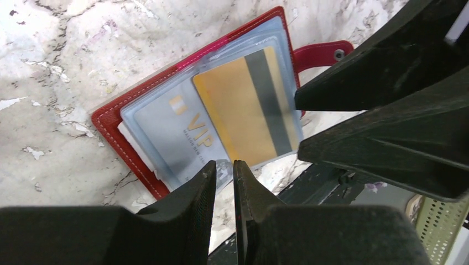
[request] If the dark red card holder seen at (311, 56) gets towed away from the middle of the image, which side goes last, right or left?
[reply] left
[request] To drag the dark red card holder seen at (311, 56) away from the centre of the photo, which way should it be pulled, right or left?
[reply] right
